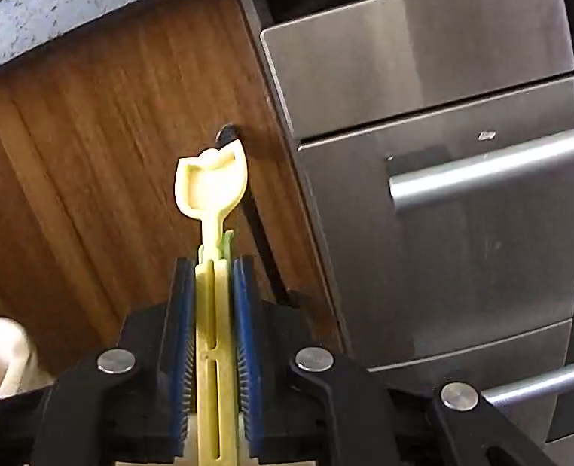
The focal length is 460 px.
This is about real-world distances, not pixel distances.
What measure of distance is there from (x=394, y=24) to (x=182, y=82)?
13.8 centimetres

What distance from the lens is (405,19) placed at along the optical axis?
0.248 m

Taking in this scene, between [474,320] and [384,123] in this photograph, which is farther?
[474,320]

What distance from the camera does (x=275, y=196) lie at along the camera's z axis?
0.313m

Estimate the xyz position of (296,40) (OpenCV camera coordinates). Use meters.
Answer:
(0.008, -0.114, 0.260)

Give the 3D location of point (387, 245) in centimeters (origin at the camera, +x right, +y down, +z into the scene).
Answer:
(7.2, 1.0, 32.6)

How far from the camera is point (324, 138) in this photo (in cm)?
29.3

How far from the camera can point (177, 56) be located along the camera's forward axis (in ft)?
0.886

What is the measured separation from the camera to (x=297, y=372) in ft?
0.269

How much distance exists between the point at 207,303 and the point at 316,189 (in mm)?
199

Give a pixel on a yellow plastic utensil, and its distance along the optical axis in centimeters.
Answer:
(212, 195), 14.9 centimeters

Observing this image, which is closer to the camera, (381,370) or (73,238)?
(73,238)

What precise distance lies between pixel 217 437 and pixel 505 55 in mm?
266

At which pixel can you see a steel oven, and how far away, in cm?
(554, 210), 30.2 cm

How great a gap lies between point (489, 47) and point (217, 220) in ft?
0.704

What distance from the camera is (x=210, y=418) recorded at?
10.4 cm

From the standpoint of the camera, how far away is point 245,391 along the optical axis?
0.271 ft

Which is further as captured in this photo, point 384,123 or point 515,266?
point 515,266

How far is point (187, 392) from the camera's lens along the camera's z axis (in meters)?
0.081
